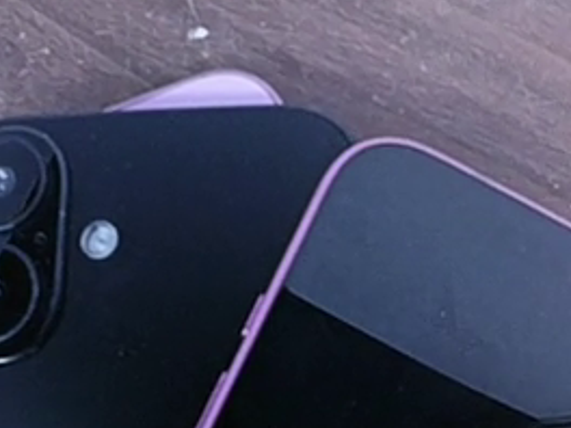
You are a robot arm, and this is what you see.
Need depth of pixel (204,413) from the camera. 102 mm
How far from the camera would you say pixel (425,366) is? 103 mm
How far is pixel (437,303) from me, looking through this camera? 104 mm
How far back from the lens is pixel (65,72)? 146 mm
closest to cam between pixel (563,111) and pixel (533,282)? pixel (533,282)
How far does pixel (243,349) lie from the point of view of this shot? 104 mm
